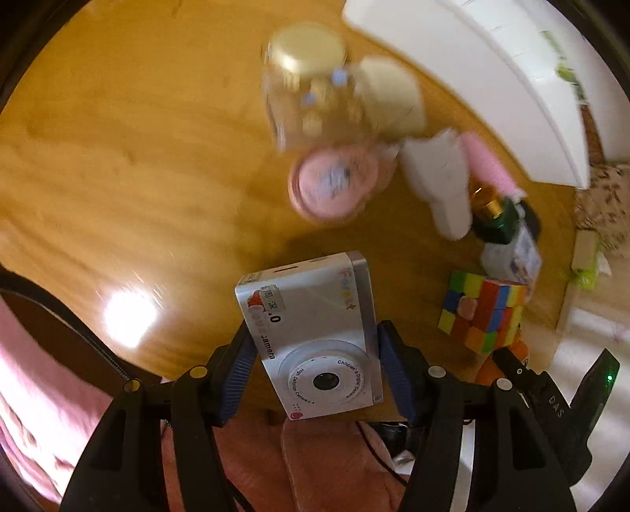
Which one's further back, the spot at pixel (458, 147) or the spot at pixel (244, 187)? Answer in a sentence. It would be the spot at pixel (458, 147).
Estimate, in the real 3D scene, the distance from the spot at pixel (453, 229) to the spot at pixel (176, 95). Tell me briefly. About 22.5 cm apart.
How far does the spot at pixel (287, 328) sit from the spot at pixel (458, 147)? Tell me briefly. Close to 19.3 cm.
